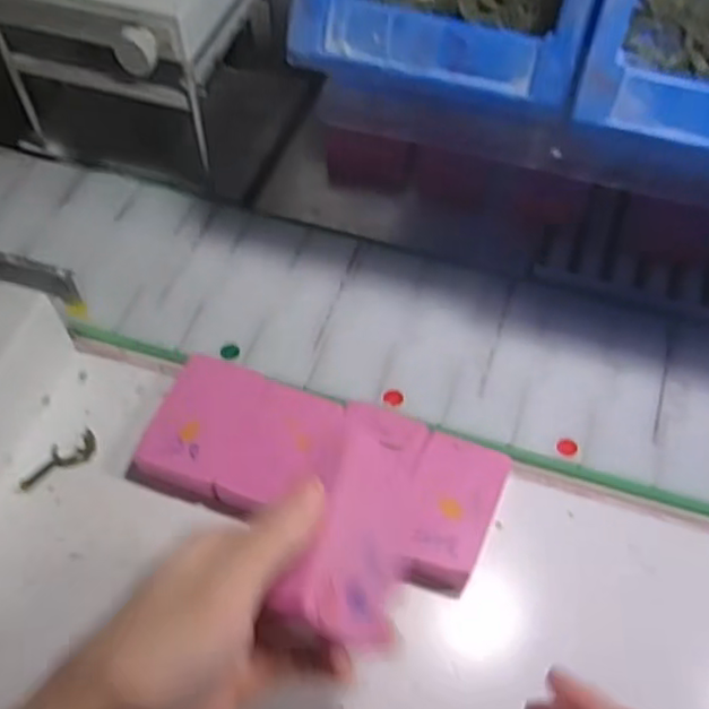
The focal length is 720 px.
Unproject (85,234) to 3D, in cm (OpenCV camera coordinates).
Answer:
(-16.3, -6.6, 46.6)

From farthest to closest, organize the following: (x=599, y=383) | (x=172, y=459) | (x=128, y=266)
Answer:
(x=128, y=266)
(x=599, y=383)
(x=172, y=459)

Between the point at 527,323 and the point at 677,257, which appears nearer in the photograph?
the point at 527,323

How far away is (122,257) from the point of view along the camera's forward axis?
17.87 inches

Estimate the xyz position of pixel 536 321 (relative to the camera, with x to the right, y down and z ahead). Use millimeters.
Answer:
(105, -14, 423)

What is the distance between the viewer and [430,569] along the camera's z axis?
32.7 centimetres

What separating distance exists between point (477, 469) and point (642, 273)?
0.191 metres

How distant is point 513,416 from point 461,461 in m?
0.050

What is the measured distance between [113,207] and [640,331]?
0.330 metres

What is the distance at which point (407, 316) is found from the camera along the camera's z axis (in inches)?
16.92

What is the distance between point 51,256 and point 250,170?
140mm

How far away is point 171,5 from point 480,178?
0.212m

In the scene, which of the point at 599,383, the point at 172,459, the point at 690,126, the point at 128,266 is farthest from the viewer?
the point at 128,266

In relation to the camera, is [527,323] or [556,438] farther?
[527,323]

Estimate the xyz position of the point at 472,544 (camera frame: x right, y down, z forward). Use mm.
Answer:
(57, 93, 333)

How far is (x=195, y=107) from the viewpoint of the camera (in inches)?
17.95

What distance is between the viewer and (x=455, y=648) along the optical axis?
79.1 centimetres

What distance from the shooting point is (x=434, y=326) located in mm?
426

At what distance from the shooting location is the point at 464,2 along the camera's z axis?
1.278 feet

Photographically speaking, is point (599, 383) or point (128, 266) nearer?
point (599, 383)

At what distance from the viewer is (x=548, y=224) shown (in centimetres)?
49.0

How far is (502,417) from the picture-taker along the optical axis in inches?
15.20

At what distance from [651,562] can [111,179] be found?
2.043 feet
